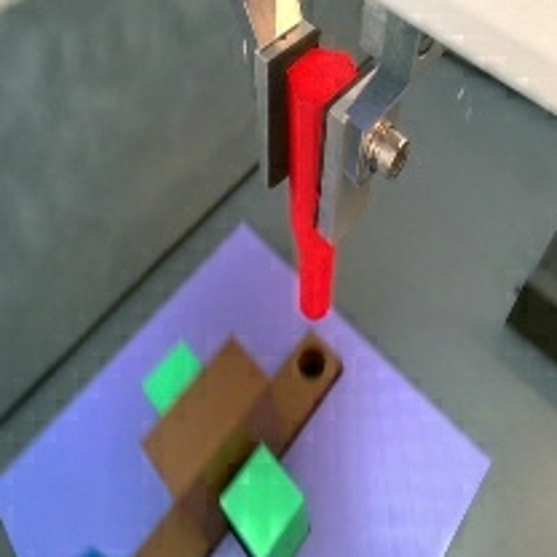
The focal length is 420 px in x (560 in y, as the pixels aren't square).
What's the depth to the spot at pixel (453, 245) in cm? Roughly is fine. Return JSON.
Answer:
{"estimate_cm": 40}
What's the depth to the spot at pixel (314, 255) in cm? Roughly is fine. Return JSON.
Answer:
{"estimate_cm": 17}
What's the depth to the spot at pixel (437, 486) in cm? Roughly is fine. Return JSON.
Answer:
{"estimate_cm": 25}
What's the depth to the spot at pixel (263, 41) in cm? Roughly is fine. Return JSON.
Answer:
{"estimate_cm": 13}
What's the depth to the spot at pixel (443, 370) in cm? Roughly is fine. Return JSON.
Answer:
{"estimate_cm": 35}
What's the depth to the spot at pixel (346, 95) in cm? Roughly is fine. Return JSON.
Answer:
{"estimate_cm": 12}
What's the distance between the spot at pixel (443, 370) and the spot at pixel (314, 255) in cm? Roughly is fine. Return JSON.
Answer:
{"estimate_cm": 22}
